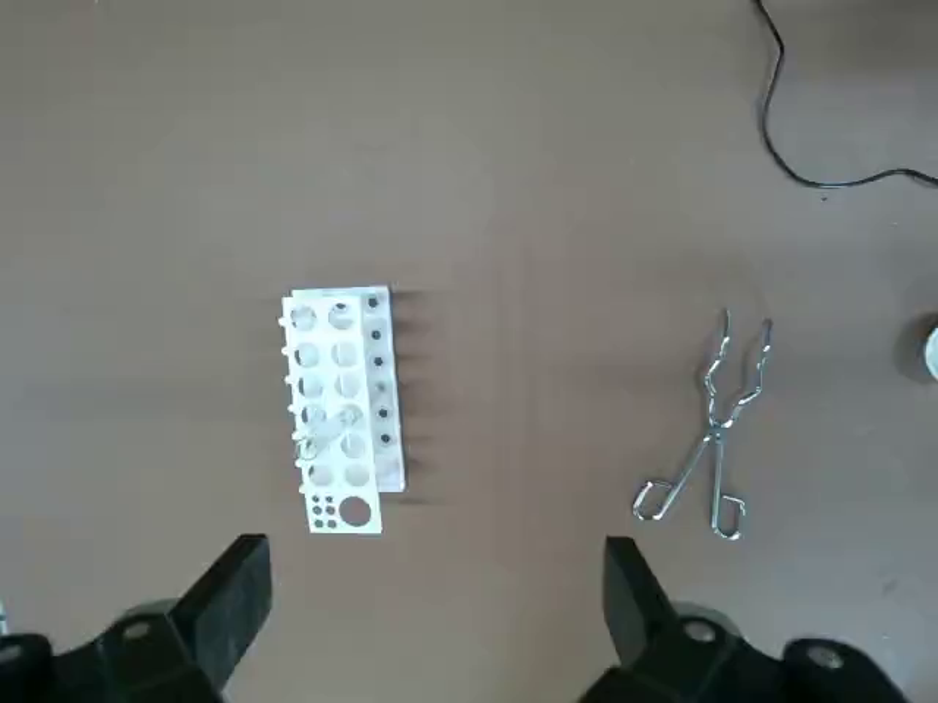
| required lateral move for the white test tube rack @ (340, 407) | Left. |
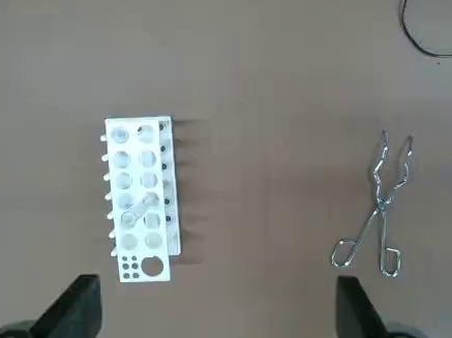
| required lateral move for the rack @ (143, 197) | Left. |
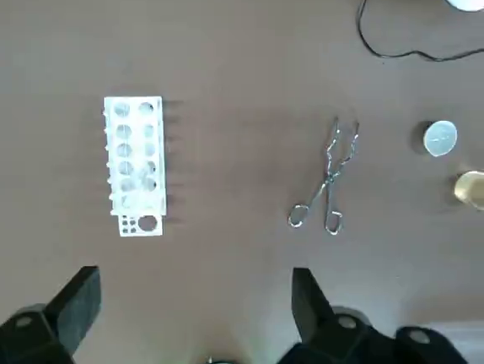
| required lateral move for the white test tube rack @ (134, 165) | Left. |
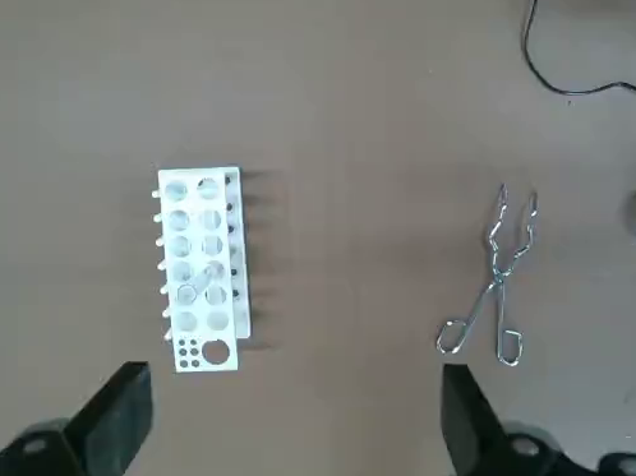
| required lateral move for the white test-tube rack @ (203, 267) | Left. |
